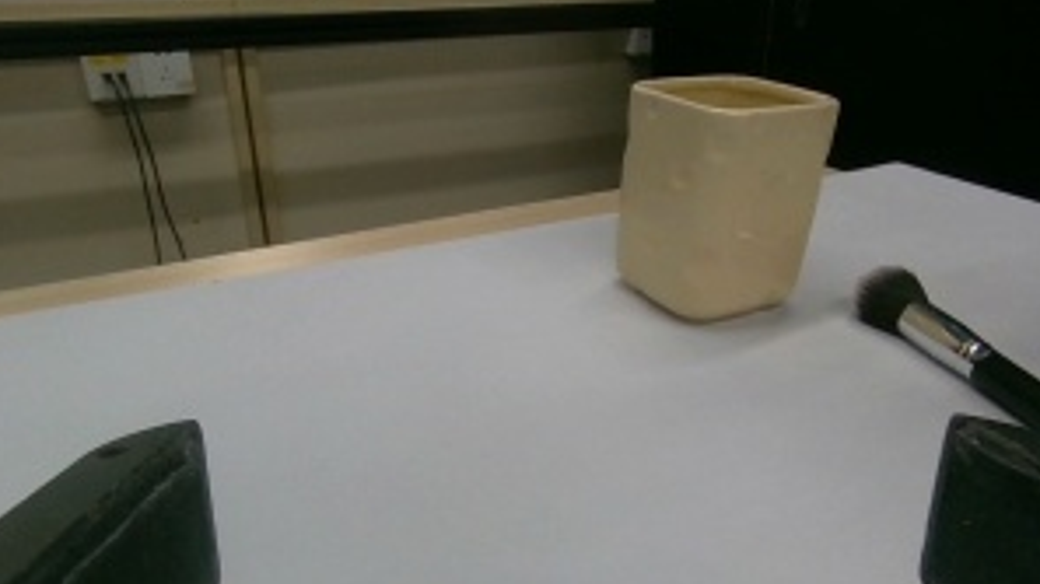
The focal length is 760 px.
**Question:** On the image's horizontal axis, does the black makeup brush at (894, 305) fall left or right of the beige cup at (726, 131)?
**Answer:** right

**Question:** Is the beige cup at (726, 131) narrow enough for the jaws at an opening of 5.1 centimetres? Answer yes or no.
**Answer:** no

**Question:** If the robot picked up the beige cup at (726, 131) and carried it over to the black makeup brush at (894, 305), would it move up or down in the image?
**Answer:** down

